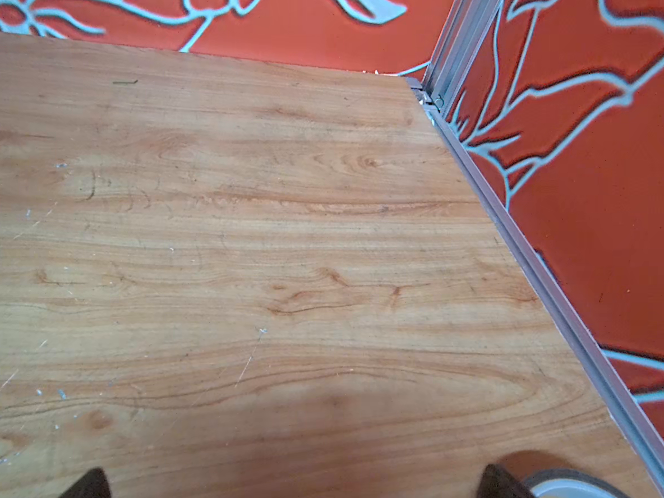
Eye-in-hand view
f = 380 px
Nearer to camera: point 391,199, or point 448,28?
point 391,199

Who's farther from the camera here, point 41,328 or point 503,492?
point 41,328

What's the depth to point 207,404?
16.5 centimetres

Using depth, how far is point 41,328 from point 448,28?
48.6 centimetres

